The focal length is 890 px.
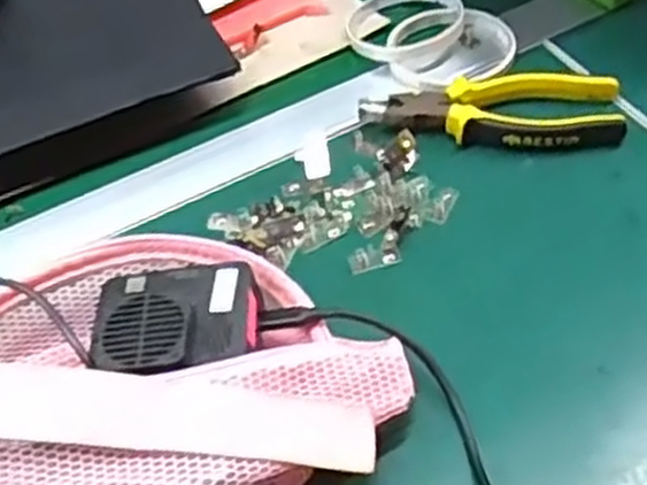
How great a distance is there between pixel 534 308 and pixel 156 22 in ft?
1.008

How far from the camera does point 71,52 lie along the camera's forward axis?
576 mm

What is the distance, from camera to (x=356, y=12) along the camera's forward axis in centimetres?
63.9

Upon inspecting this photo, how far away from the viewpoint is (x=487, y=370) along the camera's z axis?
1.516ft

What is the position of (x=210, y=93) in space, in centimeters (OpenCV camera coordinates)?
(-7.4, -9.8, 59.3)

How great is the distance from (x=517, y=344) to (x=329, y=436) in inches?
5.26

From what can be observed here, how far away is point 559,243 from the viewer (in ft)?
1.665

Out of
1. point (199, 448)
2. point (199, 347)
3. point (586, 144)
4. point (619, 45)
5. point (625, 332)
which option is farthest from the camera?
point (619, 45)

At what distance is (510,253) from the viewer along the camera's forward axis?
0.504 metres

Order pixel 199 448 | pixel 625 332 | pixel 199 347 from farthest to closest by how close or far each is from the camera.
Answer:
1. pixel 625 332
2. pixel 199 347
3. pixel 199 448

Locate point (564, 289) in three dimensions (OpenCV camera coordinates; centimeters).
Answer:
(13.4, 2.6, 49.1)

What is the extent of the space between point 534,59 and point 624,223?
15.3 centimetres

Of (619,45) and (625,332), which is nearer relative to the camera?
(625,332)

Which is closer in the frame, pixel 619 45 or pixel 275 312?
pixel 275 312

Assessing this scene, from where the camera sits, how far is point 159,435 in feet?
1.221

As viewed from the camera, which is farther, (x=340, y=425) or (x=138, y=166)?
(x=138, y=166)

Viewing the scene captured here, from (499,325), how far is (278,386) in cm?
14.2

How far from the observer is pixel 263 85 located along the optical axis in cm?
60.6

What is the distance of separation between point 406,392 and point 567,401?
0.290 ft

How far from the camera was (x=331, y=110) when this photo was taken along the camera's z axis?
0.577 meters

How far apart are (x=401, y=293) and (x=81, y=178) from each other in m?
0.217

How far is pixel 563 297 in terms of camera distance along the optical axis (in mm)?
488

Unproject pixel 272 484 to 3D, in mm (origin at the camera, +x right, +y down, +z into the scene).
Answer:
(-22, 106, 392)
